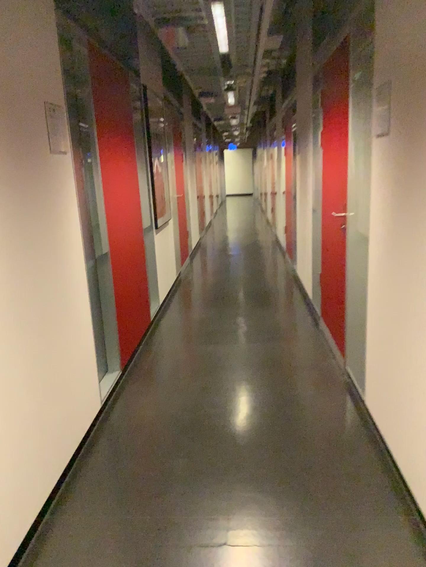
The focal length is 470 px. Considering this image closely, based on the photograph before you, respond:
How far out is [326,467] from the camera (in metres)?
2.19

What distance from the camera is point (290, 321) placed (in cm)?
427

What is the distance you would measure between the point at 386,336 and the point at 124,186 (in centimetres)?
217

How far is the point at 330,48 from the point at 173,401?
2443mm

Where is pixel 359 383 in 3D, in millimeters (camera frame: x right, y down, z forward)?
(841, 606, 2695)

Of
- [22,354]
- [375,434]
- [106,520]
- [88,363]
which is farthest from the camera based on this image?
[88,363]

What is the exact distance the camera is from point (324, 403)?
2791 millimetres

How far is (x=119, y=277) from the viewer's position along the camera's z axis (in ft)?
10.8

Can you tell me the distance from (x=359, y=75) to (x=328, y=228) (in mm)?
1320

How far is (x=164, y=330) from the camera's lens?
13.8 feet

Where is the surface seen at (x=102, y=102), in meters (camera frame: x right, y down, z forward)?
(-0.73, -1.17, 3.15)

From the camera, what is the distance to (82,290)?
2.48 meters

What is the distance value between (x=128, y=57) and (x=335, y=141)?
65.5 inches

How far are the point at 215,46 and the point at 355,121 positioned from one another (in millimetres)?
1476

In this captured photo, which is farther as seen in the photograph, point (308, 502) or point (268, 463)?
point (268, 463)

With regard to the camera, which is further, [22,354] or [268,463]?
[268,463]

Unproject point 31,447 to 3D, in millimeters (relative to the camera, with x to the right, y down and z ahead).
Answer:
(-698, 658, 1822)

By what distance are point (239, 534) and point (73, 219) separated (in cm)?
164

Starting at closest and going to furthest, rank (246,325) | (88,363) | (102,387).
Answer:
(88,363)
(102,387)
(246,325)

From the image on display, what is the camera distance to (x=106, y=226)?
315cm

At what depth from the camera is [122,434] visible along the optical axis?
2559mm

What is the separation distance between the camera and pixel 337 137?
10.4ft

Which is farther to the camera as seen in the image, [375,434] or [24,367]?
[375,434]
